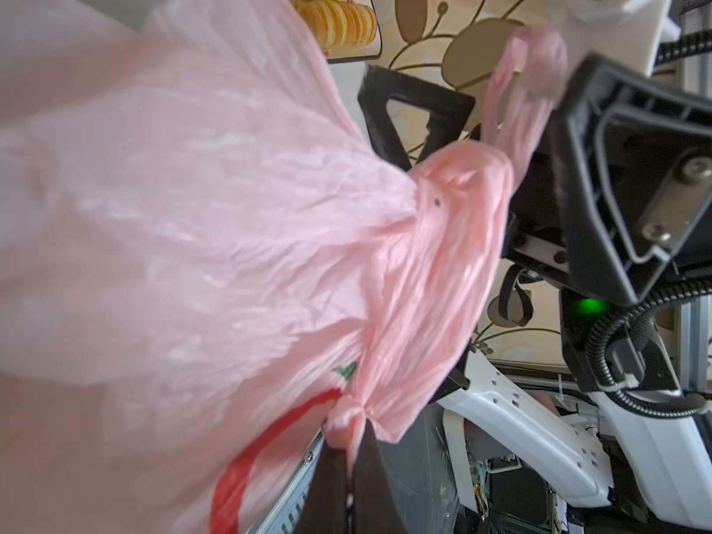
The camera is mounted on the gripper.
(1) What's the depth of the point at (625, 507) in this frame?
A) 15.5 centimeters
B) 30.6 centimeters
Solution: B
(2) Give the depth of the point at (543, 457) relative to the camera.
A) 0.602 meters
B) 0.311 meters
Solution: B
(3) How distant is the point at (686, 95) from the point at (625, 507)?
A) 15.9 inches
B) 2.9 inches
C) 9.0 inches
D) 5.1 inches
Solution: A
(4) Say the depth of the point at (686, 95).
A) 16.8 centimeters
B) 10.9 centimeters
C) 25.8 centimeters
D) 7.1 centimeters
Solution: D
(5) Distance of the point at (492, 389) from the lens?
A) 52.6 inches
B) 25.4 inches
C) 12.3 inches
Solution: C
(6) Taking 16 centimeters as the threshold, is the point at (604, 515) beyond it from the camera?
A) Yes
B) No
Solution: A
